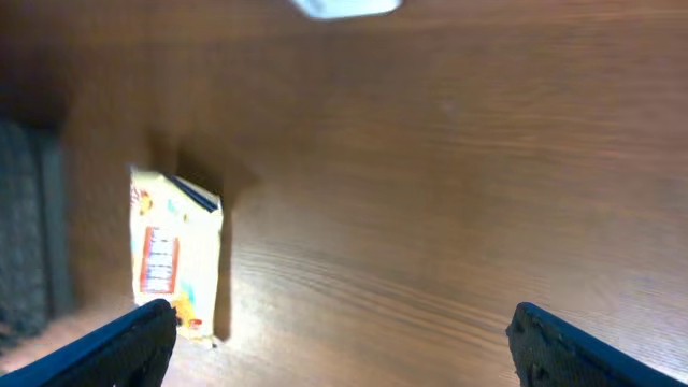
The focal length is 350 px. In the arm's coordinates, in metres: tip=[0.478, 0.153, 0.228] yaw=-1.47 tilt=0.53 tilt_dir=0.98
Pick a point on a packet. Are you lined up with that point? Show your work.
Packet: at (175, 249)
Where the gripper would land: (451, 207)
Error right in the picture ≈ -0.321 m
Error up in the picture ≈ -0.070 m
Picture right, in the arm's axes = (cos(yaw), sin(yaw)) = (cos(-1.47), sin(-1.47)) = (0.101, -0.995)
Picture up, in the arm's axes = (-sin(yaw), cos(yaw)) = (0.995, 0.101)
Move = error right × picture right + error up × picture up = -0.321 × (0.101, -0.995) + (-0.070) × (0.995, 0.101) = (-0.102, 0.312) m
Goal = tip + move = (0.478, 0.153) + (-0.102, 0.312) = (0.376, 0.465) m
Distance to move = √((-0.102)² + 0.312²) = 0.328 m
Lined up (within 0.02 m)? 0.328 ≥ 0.02, so no
